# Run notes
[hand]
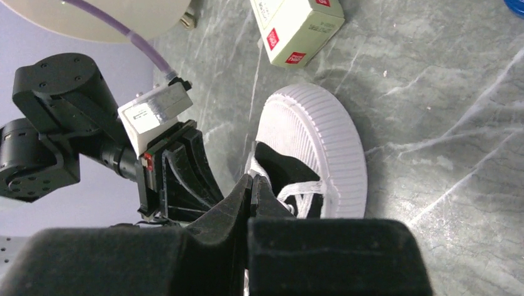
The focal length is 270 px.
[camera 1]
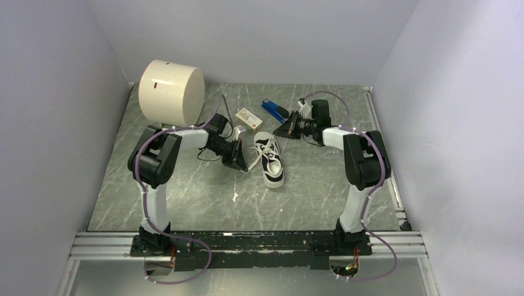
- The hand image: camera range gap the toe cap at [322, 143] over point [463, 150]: 0.034 m
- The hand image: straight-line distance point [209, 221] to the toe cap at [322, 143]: 0.101 m
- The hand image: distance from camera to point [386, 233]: 0.034 m
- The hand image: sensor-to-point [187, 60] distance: 0.479 m
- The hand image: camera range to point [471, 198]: 0.132 m
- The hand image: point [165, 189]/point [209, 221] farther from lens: Point [165, 189]
